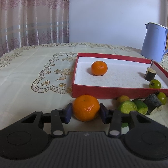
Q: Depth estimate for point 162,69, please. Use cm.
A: 28 cm
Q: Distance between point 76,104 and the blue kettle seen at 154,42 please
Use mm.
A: 567 mm
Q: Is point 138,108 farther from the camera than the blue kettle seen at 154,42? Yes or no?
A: no
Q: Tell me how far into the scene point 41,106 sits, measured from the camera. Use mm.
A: 169 mm
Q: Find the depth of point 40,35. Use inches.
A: 33 in
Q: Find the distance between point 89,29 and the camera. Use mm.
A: 1105 mm
